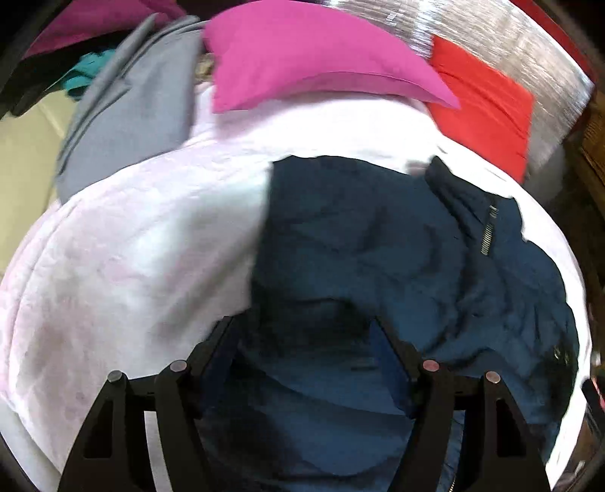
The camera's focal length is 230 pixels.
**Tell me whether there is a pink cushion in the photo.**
Yes, there is.

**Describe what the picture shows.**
A dark navy garment with a short zip lies on a pale cover beneath two black gripper jaws, with pink and red-orange cushions and a grey cloth behind it.

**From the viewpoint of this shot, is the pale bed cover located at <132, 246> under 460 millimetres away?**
Yes

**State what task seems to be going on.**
Handling or folding a garment

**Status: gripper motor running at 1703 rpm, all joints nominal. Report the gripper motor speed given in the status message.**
1703 rpm

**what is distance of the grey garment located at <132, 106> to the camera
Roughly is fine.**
About 232 millimetres from the camera.

